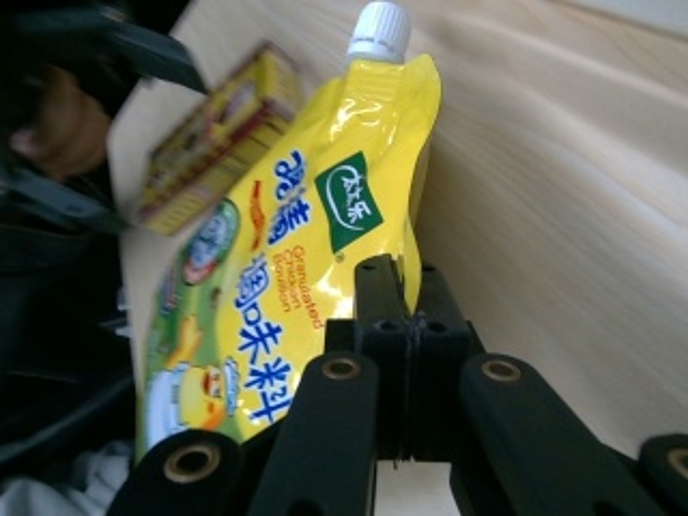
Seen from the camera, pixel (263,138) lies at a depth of 9.3 inches.
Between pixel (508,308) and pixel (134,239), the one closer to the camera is pixel (508,308).
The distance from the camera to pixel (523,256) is 5.4 inches.
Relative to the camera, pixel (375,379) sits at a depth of 2.7 inches.
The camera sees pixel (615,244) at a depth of 4.8 inches.
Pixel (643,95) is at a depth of 5.1 inches.
